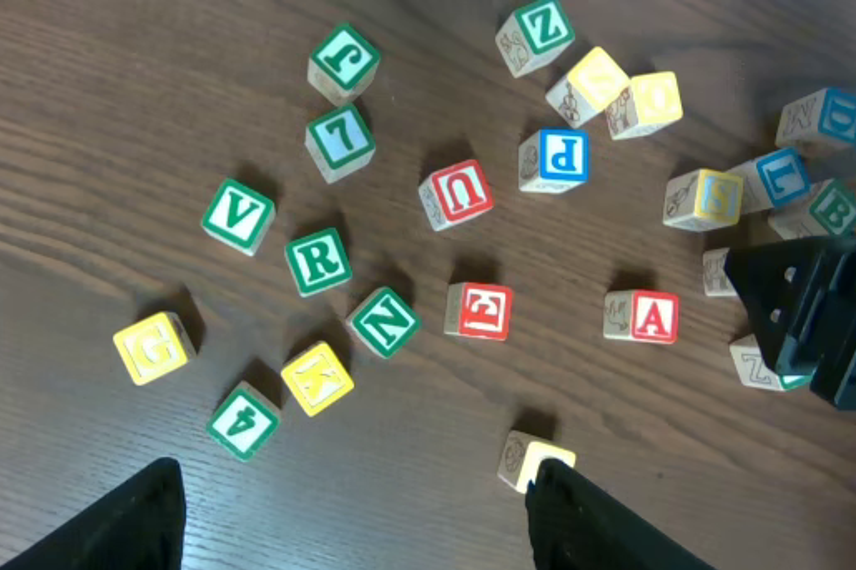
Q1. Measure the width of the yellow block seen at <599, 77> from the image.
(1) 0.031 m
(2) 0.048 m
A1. (1)

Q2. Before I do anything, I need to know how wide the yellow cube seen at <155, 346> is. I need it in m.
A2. 0.033 m

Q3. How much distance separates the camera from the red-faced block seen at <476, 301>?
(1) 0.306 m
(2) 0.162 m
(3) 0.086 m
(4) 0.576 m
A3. (1)

